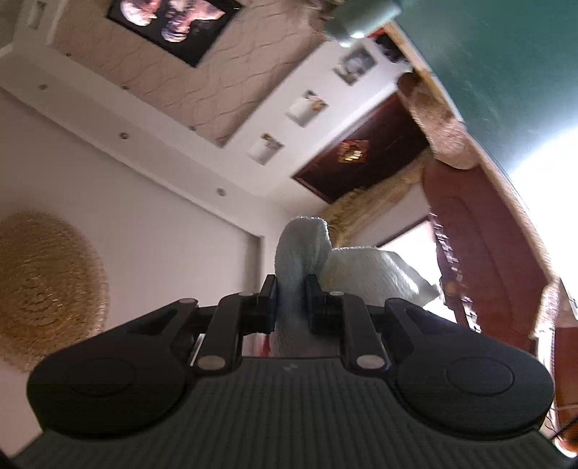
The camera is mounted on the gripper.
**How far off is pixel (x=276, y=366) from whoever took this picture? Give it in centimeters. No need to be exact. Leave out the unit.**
6

